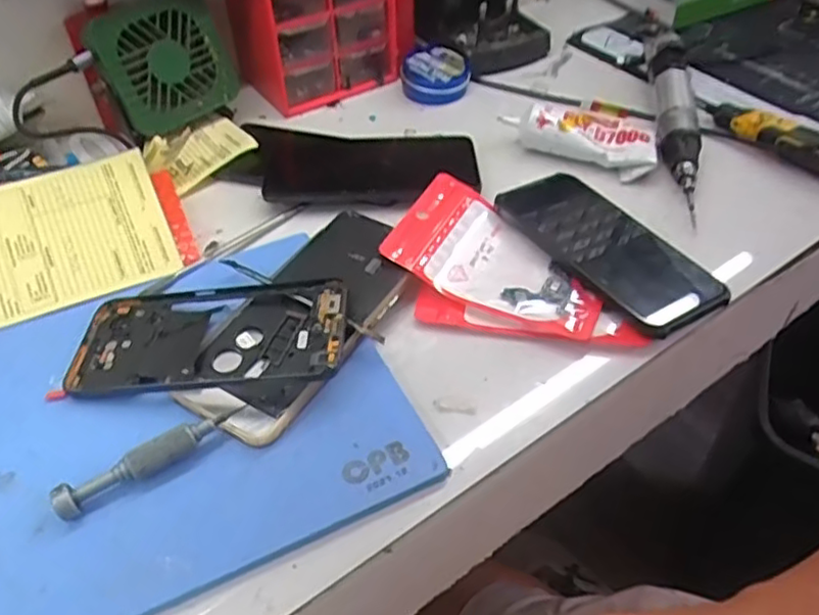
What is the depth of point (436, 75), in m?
0.629
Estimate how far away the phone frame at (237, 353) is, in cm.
41.7
